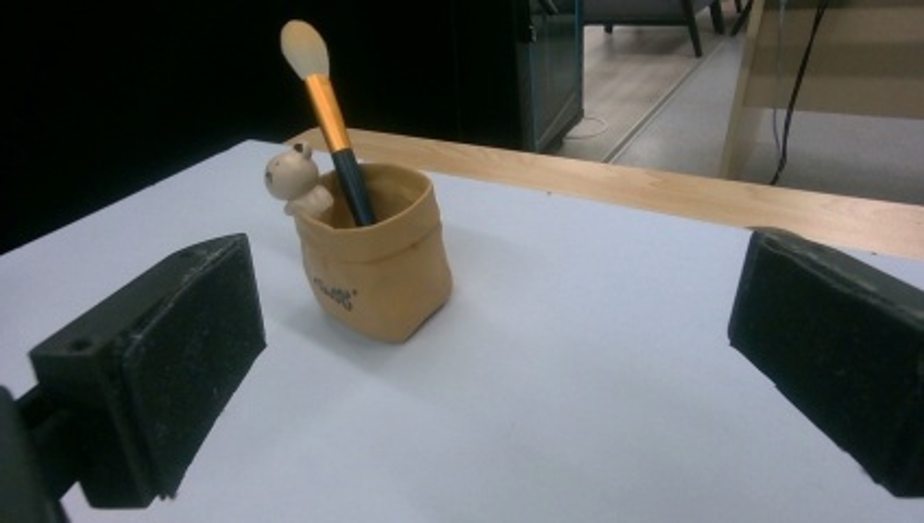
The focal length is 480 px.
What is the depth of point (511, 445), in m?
0.204
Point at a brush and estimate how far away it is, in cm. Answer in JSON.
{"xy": [304, 42], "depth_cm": 27.1}
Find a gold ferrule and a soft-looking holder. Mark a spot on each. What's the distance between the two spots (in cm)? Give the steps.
Gold ferrule: pixel (319, 86), depth ≈ 26.6 cm
Soft-looking holder: pixel (375, 266), depth ≈ 23.4 cm
Difference across the image ≈ 10.8 cm
Depth difference = 26.6 − 23.4 = 3.2 cm
Straight-line distance = √(difference across the image² + depth difference²) = √(10.8² + 3.2²) = 11.3 cm
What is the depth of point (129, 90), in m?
0.963
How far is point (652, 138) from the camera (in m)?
2.072
